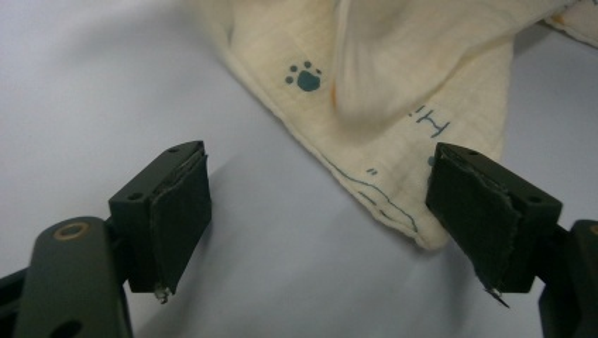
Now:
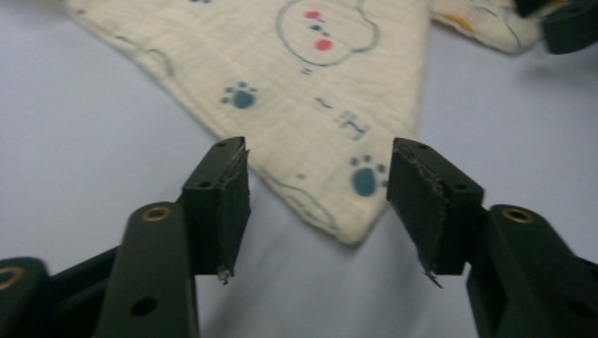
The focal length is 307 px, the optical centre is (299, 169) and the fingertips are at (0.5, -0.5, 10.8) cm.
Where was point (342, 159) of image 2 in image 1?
[418, 156]
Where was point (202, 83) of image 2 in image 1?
[263, 57]
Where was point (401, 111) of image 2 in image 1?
[487, 108]
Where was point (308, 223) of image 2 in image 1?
[381, 222]
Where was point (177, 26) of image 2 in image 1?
out of view
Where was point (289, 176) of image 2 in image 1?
[359, 170]
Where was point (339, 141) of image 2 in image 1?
[414, 137]
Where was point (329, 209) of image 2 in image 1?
[406, 209]
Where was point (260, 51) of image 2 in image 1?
[326, 28]
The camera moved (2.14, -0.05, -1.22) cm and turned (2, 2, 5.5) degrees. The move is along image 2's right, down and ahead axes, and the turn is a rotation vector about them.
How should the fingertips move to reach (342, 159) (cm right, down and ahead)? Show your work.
In image 1: (418, 156)
Lens distortion: small
Corrected for the turn = (418, 156) rotated by (-2, -2, -5.5) degrees = (404, 156)
Shift in x = 404 - 342 = 62 px
Pixels from centre = 404 - 299 = 105 px
Depth = (focal length * move right - pixels from centre * move ahead) / shift = (307 * 2.14 - 105 * (-1.22)) / 62 = (656.98 - (-128.1)) / 62 = 785.08 / 62 = 12.7 cm
Right of the camera = (x - centre x) * depth / focal length = (342 - 299) * 12.7 / 307 = 1.8 cm
Down from the camera = (y - centre y) * depth / focal length = (159 - 169) * 12.7 / 307 = -0.4 cm
From the fingertips = (right, down, depth) - fingertips = (1.8, -0.4, 12.7) - (0.5, -0.5, 10.8) = (1.3, 0.1, 1.9) cm
Would closing now pinch that exact spot? no
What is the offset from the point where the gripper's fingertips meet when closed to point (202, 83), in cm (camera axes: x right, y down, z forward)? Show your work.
In image 1: (263, 57)
Lens distortion: small
Corrected for the turn = (263, 57) rotated by (-2, -2, -5.5) degrees = (243, 73)
Shift in x = 243 - 202 = 41 px
Pixels from centre = 243 - 299 = -56 px
Depth = (focal length * move right - pixels from centre * move ahead) / shift = (307 * 2.14 - (-56) * (-1.22)) / 41 = (656.98 - 68.32) / 41 = 588.66 / 41 = 14.4 cm
Right of the camera = (x - centre x) * depth / focal length = (202 - 299) * 14.4 / 307 = -4.5 cm
Down from the camera = (y - centre y) * depth / focal length = (83 - 169) * 14.4 / 307 = -4.0 cm
From the fingertips = (right, down, depth) - fingertips = (-4.5, -4.0, 14.4) - (0.5, -0.5, 10.8) = (-5.0, -3.5, 3.6) cm
Would closing now pinch that exact spot? no
